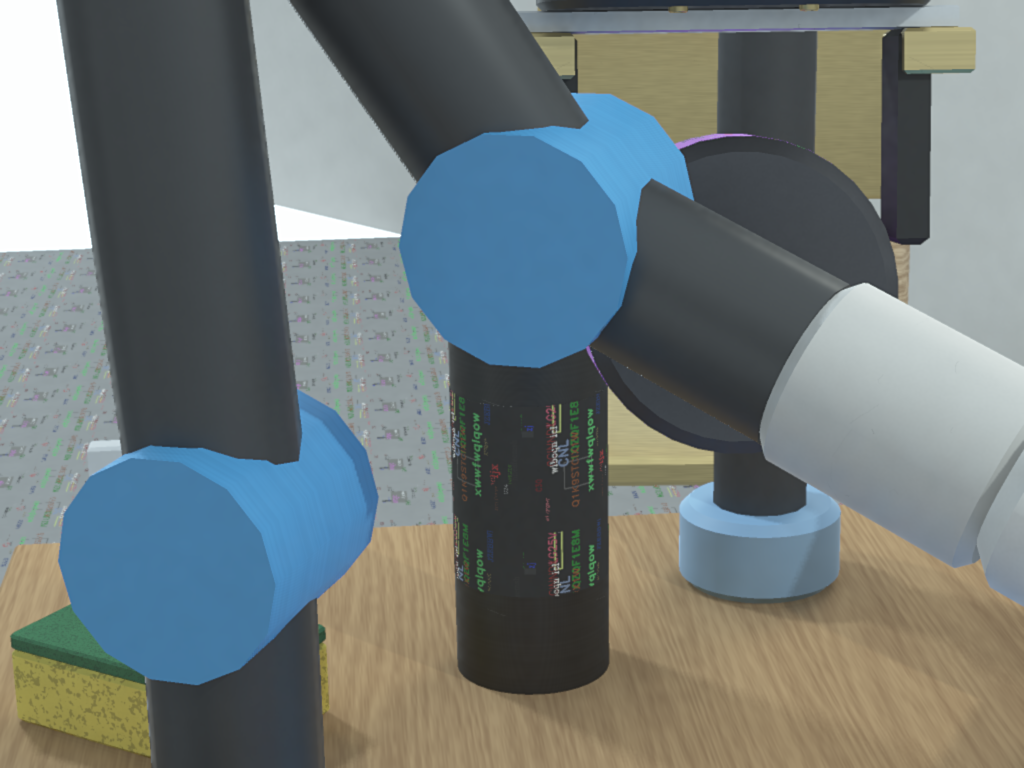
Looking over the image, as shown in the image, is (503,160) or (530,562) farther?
(530,562)

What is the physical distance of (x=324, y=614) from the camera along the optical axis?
2.923ft

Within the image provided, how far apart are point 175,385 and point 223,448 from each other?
18 mm

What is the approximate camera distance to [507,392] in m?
0.778

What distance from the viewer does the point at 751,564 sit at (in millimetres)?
884

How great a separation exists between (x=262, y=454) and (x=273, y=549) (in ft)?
0.080

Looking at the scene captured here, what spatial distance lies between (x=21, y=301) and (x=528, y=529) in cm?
389.1

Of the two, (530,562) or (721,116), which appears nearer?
(530,562)

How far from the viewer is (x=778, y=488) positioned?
890 mm

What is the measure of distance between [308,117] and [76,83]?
15.867 feet

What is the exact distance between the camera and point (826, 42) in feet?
7.640

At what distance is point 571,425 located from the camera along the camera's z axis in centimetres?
78.5

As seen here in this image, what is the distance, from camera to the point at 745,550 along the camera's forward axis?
88.3cm

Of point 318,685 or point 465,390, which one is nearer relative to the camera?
point 318,685

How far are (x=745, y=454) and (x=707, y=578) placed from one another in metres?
0.055

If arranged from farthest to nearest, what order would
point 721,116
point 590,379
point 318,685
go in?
point 721,116, point 590,379, point 318,685

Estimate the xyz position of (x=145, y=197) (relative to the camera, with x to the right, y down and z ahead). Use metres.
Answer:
(-0.079, -0.040, 0.458)

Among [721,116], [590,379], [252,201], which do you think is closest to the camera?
[252,201]

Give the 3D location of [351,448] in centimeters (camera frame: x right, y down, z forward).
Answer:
(-3.8, 1.5, 50.9)

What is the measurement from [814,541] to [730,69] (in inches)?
7.80

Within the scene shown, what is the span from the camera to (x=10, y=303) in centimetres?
451.8

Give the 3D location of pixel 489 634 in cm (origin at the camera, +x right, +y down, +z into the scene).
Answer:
(-0.9, 9.5, 81.0)

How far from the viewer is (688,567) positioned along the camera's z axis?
2.973 ft
